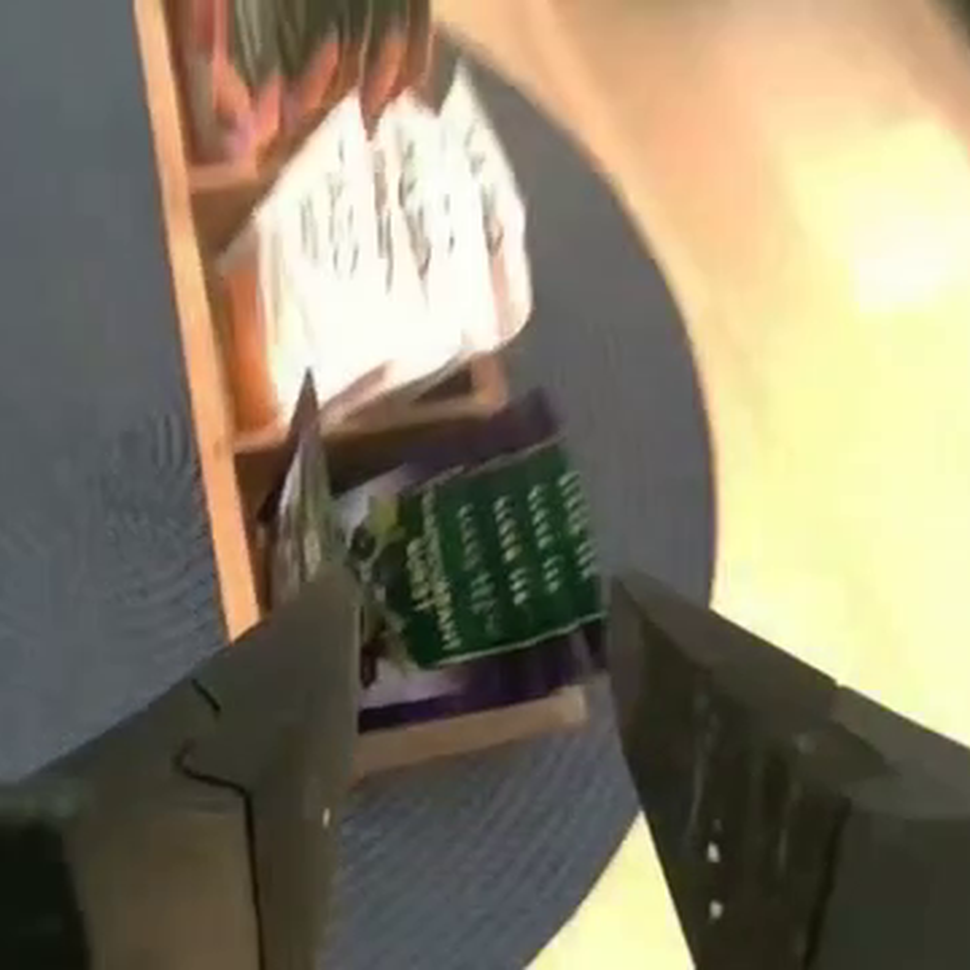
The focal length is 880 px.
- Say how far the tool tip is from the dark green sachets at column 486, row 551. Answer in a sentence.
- The dark green sachets at column 486, row 551 are located 8.8 cm from the end effector's fingertips.
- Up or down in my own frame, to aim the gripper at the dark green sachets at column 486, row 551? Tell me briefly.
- Go down.
